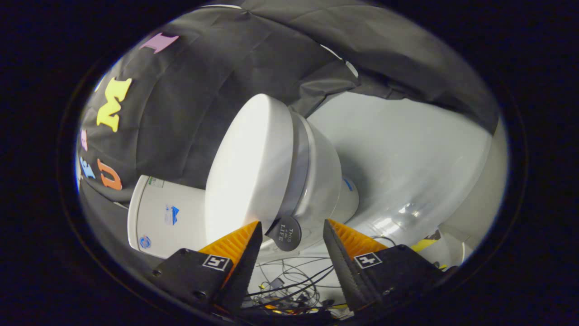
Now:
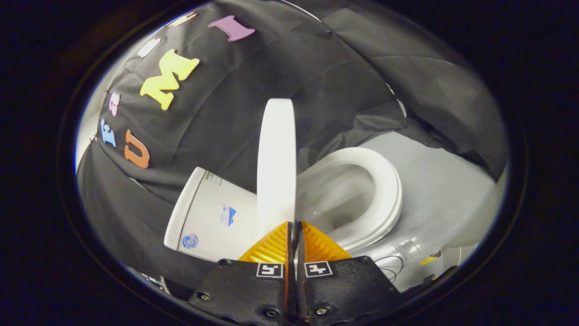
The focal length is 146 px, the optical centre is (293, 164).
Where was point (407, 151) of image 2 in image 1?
[363, 109]
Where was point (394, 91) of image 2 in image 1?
[333, 51]
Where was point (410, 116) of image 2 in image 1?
[361, 73]
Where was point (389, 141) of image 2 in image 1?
[344, 103]
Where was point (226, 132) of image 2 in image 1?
[171, 134]
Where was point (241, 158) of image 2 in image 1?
[193, 155]
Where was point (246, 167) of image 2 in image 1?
[201, 164]
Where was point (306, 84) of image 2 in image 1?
[234, 66]
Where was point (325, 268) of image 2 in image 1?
on the gripper
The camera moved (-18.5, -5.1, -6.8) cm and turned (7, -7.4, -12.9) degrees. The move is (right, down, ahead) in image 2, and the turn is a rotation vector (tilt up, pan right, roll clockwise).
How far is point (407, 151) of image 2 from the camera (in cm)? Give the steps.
In image 1: (363, 109)
Lens distortion: too large to triangulate
Estimated depth ≈ 62.2 cm
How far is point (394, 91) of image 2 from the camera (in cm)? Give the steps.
In image 1: (333, 51)
Lens distortion: too large to triangulate
Estimated depth ≈ 65.4 cm
